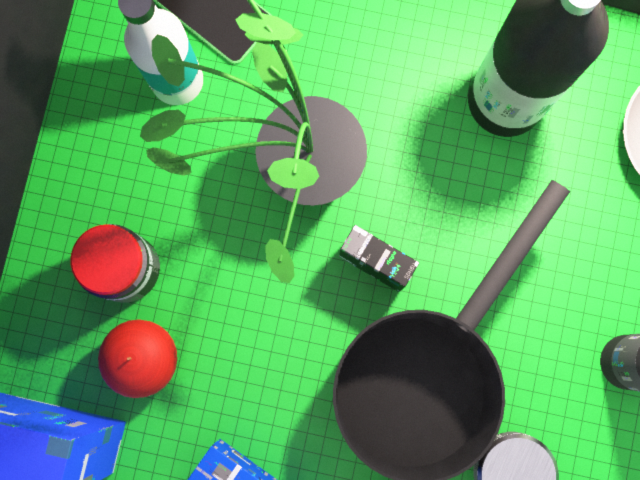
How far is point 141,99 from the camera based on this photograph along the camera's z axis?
1031 mm

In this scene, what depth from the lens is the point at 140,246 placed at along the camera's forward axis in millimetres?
928

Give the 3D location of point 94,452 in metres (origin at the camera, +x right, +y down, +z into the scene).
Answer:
(-0.216, 0.203, 0.870)

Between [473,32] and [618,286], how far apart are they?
32.9cm

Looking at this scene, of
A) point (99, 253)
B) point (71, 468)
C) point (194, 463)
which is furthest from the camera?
point (194, 463)

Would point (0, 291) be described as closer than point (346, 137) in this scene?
No

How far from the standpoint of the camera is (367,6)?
1044mm

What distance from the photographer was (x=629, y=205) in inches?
39.89

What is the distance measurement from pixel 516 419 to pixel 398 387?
0.132m

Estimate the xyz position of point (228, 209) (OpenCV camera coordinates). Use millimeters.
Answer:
(-102, -34, 1015)

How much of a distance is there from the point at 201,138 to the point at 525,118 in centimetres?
35.7

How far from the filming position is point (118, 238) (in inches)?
35.89

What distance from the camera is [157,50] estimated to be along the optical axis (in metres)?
0.692

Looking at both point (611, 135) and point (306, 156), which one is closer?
point (306, 156)

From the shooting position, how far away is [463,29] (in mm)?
1040

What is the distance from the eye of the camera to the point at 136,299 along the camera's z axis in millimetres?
991

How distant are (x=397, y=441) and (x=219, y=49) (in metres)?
0.479

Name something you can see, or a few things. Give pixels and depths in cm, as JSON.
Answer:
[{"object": "box", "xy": [378, 259], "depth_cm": 92.4}, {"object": "bottle", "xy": [140, 49], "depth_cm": 87.2}]
